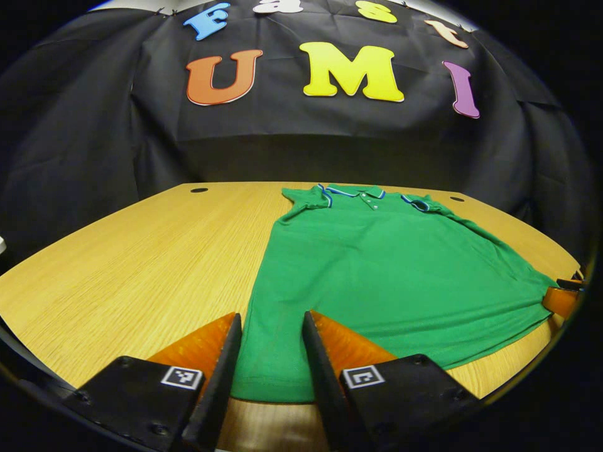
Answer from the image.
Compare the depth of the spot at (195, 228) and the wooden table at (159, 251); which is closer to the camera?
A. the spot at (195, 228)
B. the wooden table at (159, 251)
B
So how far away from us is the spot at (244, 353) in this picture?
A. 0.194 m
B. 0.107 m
B
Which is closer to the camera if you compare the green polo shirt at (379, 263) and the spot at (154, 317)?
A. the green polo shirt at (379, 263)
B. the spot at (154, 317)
B
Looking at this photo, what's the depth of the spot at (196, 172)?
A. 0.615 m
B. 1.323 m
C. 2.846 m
A
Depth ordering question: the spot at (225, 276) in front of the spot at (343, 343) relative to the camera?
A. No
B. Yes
A
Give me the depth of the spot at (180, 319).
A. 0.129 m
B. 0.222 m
A
